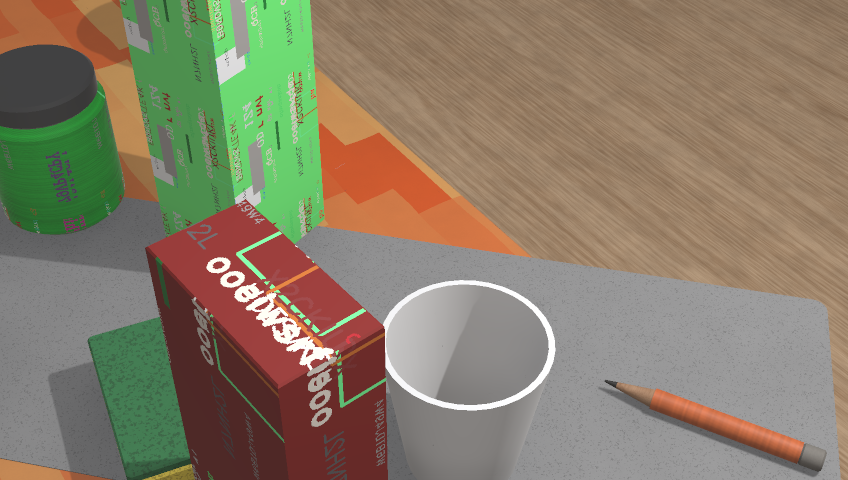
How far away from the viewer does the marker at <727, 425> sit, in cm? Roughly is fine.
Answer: 57 centimetres
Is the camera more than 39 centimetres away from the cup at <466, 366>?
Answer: yes
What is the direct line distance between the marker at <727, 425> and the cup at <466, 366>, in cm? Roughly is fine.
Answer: 14 centimetres
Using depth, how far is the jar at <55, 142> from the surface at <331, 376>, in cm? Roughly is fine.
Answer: 33 centimetres
